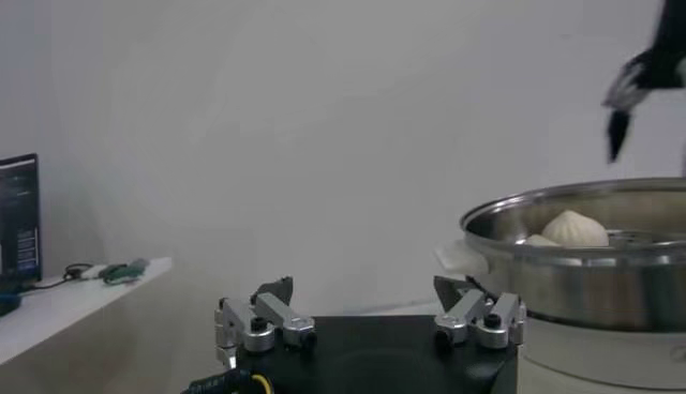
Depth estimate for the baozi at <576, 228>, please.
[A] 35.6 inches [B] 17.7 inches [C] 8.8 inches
[B] 17.7 inches
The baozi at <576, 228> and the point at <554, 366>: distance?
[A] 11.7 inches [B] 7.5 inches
[B] 7.5 inches
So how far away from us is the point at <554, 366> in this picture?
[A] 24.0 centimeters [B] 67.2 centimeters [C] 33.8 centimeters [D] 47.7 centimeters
[C] 33.8 centimeters
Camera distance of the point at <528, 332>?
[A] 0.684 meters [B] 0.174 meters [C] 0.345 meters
[C] 0.345 meters
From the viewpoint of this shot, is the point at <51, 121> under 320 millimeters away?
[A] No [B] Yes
[A] No
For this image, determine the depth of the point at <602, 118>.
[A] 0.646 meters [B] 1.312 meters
[A] 0.646 meters
